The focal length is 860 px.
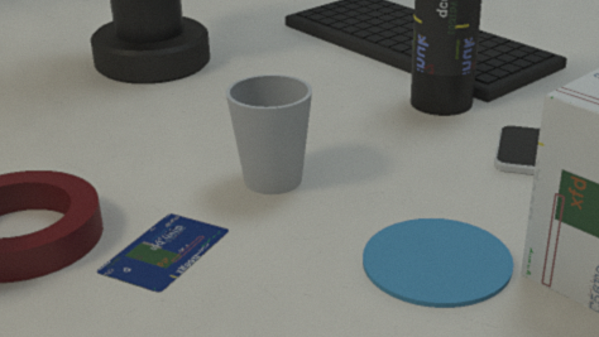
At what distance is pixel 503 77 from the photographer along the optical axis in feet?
2.764

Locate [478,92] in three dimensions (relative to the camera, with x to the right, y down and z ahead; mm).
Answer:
(172, -73, 828)

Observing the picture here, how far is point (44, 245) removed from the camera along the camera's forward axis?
0.582 m

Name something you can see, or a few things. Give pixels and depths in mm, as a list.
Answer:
- keyboard (393, 43): 923 mm
- card (163, 253): 611 mm

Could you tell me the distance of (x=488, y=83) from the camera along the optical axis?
829mm

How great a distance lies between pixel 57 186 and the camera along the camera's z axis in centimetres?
65.1

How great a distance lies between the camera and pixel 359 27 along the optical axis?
0.970 meters

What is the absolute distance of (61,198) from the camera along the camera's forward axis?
25.77 inches

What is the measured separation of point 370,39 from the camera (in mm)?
934

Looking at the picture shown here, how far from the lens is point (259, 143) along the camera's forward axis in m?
0.654

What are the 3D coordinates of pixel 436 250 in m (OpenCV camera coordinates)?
(0.096, 0.057, 0.599)

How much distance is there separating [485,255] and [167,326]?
0.725 ft
